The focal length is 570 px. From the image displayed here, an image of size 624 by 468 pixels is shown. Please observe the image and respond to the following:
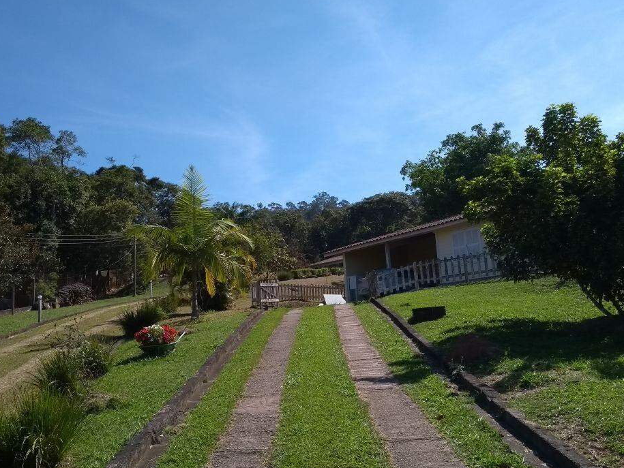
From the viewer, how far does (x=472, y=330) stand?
33.8 feet

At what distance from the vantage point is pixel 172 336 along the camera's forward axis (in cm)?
1190

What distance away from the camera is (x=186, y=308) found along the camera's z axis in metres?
23.8

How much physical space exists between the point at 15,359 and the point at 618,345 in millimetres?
13609

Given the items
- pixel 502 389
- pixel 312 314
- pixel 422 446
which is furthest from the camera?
pixel 312 314

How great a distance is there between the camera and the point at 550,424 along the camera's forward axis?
548 centimetres

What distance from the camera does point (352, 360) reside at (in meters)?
9.80

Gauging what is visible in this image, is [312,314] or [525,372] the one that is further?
[312,314]

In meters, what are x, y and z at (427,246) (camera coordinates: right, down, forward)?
(5.76, 0.65, 28.73)

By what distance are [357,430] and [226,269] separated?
1289cm

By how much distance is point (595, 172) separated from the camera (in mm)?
9537

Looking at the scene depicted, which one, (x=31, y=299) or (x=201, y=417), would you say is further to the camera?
(x=31, y=299)

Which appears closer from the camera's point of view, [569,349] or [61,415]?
[61,415]

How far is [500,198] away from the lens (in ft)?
33.0

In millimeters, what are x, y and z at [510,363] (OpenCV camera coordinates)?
(2665, 1743, 7742)

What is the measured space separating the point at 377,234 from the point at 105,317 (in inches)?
1384

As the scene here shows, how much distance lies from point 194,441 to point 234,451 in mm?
583

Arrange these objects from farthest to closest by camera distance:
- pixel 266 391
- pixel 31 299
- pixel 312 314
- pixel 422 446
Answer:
1. pixel 31 299
2. pixel 312 314
3. pixel 266 391
4. pixel 422 446

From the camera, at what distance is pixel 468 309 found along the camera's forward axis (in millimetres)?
12639

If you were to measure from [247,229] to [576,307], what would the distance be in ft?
66.4

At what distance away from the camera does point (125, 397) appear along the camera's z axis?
803 cm

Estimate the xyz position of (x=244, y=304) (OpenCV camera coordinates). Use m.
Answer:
(-2.83, 2.94, 23.85)

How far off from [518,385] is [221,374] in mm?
4766
